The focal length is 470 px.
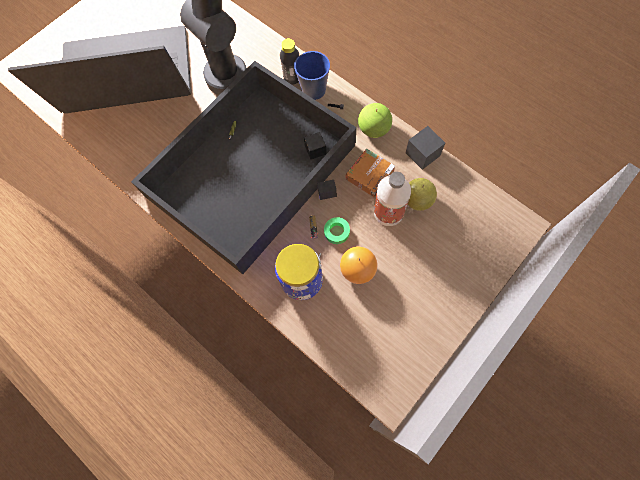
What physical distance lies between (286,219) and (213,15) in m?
0.44

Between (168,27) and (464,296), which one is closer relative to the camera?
(464,296)

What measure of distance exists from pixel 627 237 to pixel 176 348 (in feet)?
5.82

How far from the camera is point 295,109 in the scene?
3.773 ft

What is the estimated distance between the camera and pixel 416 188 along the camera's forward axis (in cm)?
99.9

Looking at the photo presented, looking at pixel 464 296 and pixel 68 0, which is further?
pixel 68 0

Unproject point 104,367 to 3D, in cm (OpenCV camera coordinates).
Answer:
(-29.3, 17.4, 65.3)

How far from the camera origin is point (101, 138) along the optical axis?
45.14 inches

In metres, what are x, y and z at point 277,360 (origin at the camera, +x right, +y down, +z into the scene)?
(-0.159, 0.453, 1.784)

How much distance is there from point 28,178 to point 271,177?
1.53 meters

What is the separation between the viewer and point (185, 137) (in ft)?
3.48

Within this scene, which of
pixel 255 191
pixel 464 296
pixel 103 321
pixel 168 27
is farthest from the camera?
pixel 168 27

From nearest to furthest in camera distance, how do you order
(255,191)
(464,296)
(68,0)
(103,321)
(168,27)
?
(103,321) → (464,296) → (255,191) → (168,27) → (68,0)

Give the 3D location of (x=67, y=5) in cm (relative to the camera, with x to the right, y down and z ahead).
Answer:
(-126.7, -117.9, 241.6)

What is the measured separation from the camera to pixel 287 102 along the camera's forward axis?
1149 millimetres

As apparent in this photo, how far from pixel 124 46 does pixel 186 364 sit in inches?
32.33

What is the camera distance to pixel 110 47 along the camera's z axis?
4.014ft

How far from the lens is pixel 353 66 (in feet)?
7.30

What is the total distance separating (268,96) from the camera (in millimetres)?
1166

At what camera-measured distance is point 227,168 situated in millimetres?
1103

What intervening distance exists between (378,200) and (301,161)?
0.778 ft

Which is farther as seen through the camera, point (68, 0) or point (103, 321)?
point (68, 0)

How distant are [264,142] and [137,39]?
45.4 centimetres
